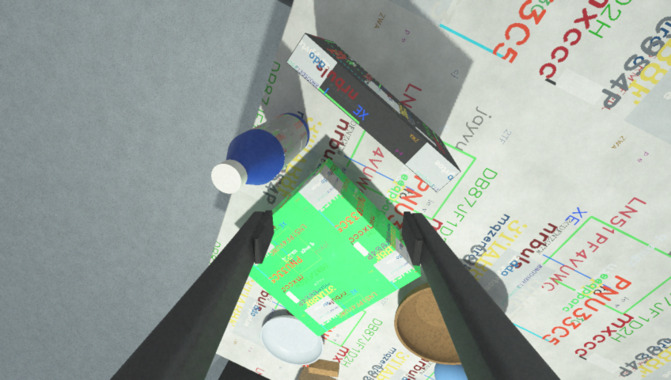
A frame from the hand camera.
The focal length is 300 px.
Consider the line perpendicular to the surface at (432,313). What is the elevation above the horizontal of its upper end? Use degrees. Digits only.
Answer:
90
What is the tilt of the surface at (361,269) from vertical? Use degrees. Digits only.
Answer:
90
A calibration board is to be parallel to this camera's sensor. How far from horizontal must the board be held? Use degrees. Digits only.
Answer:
25
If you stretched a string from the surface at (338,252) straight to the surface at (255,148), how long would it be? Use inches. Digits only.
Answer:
8.4
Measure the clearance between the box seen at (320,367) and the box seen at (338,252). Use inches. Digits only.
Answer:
5.8
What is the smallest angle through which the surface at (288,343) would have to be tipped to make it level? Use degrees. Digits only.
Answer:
0
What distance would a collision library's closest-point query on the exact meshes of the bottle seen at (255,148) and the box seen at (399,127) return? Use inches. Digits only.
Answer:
3.1
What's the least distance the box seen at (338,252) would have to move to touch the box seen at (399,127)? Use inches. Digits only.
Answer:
3.9
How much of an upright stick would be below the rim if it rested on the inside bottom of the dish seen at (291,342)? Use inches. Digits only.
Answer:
0.7
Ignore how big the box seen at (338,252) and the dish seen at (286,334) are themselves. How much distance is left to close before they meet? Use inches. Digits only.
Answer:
1.6
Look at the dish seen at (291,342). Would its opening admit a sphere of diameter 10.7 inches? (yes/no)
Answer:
no
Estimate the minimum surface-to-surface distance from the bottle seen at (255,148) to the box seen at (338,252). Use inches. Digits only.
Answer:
1.5
